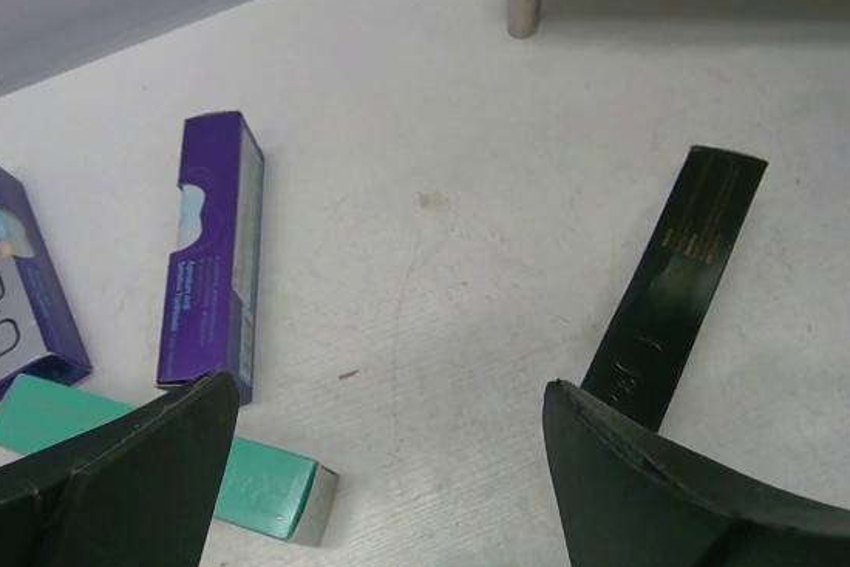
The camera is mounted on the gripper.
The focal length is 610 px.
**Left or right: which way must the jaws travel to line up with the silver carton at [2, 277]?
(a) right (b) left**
(b) left

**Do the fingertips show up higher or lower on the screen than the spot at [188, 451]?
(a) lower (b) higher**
(b) higher

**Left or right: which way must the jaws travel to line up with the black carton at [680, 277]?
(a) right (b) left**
(a) right

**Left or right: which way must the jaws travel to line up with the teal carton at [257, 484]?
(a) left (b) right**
(a) left

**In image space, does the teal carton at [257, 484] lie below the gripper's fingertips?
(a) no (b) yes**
(b) yes

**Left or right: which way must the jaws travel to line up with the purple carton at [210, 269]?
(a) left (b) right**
(a) left

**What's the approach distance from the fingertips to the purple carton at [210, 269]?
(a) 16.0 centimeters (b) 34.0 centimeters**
(a) 16.0 centimeters

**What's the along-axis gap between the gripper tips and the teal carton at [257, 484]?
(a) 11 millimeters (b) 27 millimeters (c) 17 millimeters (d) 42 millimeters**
(d) 42 millimeters

